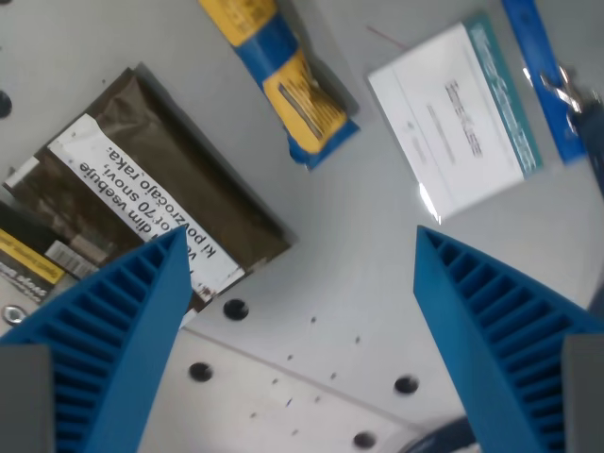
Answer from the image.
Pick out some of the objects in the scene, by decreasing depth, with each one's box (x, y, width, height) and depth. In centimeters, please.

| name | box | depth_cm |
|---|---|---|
| black yellow packet | [4, 70, 285, 240] | 35.4 |
| black yellow packet | [0, 203, 65, 101] | 35.4 |
| blue lanyard | [502, 0, 84, 163] | 32.8 |
| yellow blue snack wrapper | [199, 0, 160, 169] | 31.6 |

